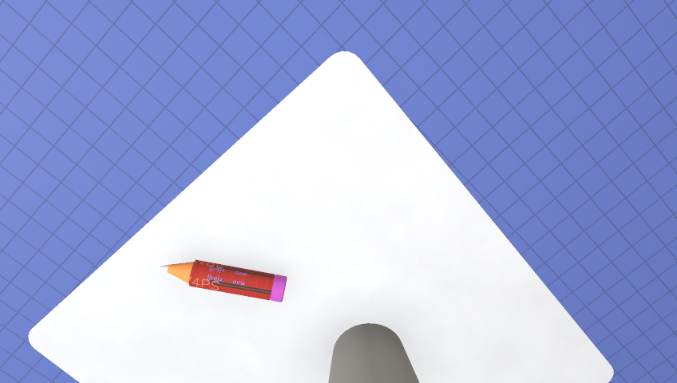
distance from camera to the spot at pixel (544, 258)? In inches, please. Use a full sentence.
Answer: From where the picture was taken, the spot at pixel (544, 258) is about 13.1 in away.
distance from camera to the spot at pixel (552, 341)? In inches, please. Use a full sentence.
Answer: From where the picture was taken, the spot at pixel (552, 341) is about 14.0 in away.
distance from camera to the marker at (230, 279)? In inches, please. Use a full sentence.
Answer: From where the picture was taken, the marker at (230, 279) is about 12.3 in away.
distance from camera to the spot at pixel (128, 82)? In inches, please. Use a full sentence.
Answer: From where the picture was taken, the spot at pixel (128, 82) is about 11.2 in away.
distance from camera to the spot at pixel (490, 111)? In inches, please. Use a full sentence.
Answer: From where the picture was taken, the spot at pixel (490, 111) is about 11.7 in away.
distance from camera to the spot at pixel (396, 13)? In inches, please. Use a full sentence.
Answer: From where the picture was taken, the spot at pixel (396, 13) is about 10.9 in away.
